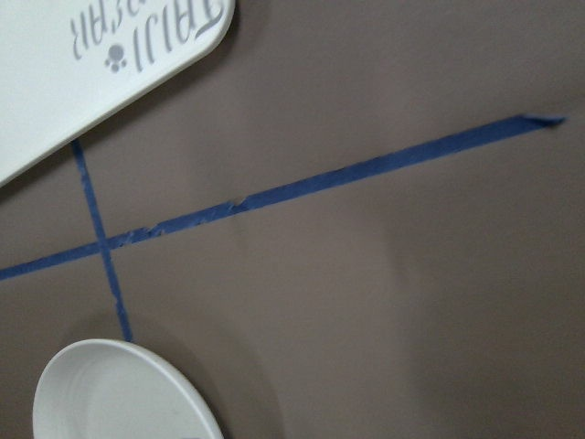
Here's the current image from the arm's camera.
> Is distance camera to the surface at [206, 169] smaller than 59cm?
Yes
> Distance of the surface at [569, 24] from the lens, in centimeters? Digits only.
20.2
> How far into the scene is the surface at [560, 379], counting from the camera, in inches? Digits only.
8.8
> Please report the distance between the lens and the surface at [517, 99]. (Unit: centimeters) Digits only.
21.4
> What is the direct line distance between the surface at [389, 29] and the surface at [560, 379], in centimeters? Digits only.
21.1
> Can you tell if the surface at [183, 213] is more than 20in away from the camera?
No
